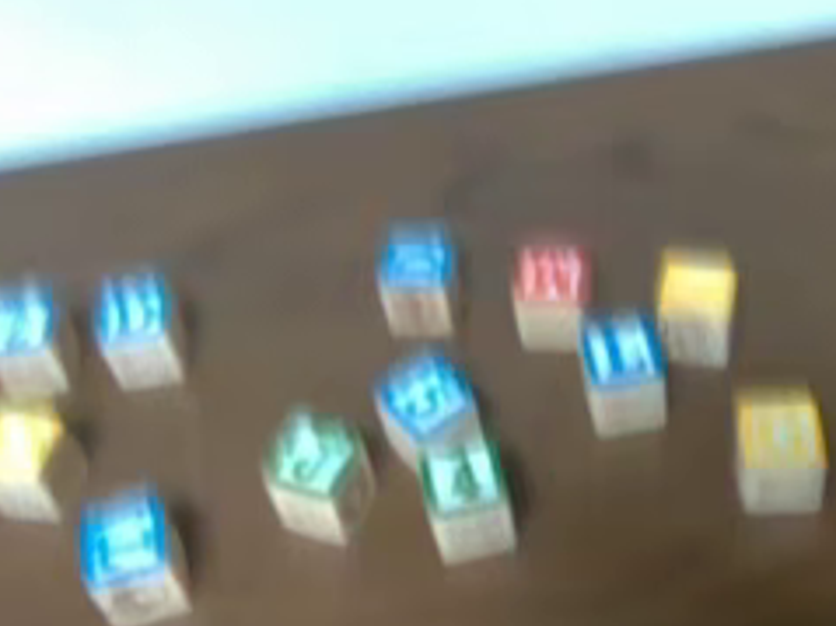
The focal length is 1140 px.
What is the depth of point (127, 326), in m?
0.495
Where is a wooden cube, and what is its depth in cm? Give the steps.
Pixel: (701, 267)
Opposite edges: (689, 366), (701, 254)
Apparent size = √((701 − 689)² + (366 − 254)²) = 113 px
Actual size ≈ 4.8 cm
Distance from the camera = focal length × actual size ÷ apparent size = 1140 × 4.8 ÷ 113 = 48.4 cm
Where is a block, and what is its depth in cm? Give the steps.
Pixel: (131, 557)
Opposite edges: (110, 497), (149, 624)
Apparent size = √((149 − 110)² + (624 − 497)²) = 133 px
Actual size ≈ 5.0 cm
Distance from the camera = focal length × actual size ÷ apparent size = 1140 × 5.0 ÷ 133 = 42.9 cm
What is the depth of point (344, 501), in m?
0.438
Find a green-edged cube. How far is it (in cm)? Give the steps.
Pixel: (466, 491)
Opposite edges: (454, 446), (482, 558)
Apparent size = √((482 − 454)² + (558 − 446)²) = 115 px
Actual size ≈ 4.4 cm
Distance from the camera = focal length × actual size ÷ apparent size = 1140 × 4.4 ÷ 115 = 43.6 cm
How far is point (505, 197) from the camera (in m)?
0.583
